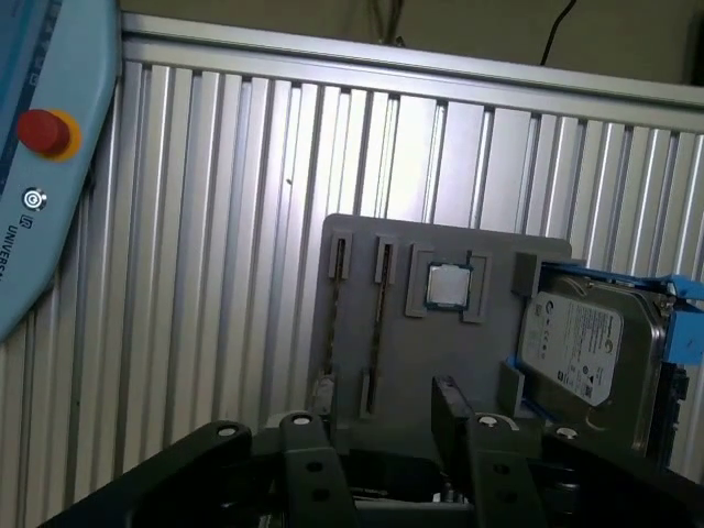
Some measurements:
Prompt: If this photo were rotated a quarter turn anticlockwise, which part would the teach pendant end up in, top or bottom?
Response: bottom

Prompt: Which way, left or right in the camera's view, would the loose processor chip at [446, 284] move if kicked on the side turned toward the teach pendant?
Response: right

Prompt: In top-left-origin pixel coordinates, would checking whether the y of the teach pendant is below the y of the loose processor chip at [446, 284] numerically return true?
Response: yes

